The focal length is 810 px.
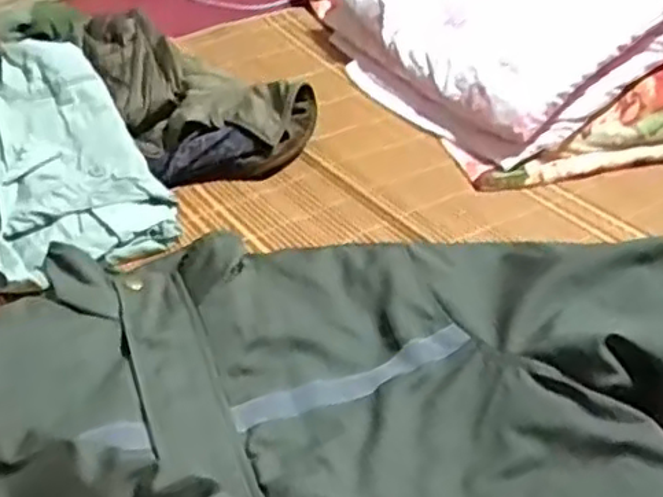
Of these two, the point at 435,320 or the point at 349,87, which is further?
the point at 349,87

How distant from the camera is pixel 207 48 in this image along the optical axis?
1.195 metres

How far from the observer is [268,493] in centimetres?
54.0

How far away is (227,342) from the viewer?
25.27 inches

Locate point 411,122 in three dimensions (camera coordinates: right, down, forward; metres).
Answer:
(0.104, -0.163, 1.049)

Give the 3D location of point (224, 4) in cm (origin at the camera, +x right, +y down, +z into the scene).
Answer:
(-18.7, -42.6, 141.6)

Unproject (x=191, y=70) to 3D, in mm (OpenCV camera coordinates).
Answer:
(-175, -223, 1015)

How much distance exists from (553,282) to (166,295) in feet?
1.051

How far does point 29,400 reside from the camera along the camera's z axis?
22.54 inches

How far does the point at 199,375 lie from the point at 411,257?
22.3cm

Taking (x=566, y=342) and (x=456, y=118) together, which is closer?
(x=566, y=342)

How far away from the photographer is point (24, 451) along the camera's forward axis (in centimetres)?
48.0

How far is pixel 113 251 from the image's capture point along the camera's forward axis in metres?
0.797

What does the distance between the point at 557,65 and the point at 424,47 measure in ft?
0.619

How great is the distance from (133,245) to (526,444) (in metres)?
0.436

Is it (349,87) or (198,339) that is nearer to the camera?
(198,339)

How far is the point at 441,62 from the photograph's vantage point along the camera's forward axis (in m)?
1.040

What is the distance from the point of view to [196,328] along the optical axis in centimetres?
65.3

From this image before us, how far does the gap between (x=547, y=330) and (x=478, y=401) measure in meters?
0.077

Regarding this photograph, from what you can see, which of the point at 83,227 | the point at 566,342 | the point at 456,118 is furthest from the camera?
the point at 456,118

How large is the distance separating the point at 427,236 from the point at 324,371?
0.267 m

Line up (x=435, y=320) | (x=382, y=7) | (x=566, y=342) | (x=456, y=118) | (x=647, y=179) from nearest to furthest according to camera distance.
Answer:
(x=566, y=342) → (x=435, y=320) → (x=647, y=179) → (x=456, y=118) → (x=382, y=7)

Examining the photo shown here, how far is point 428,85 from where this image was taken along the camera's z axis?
1061 millimetres
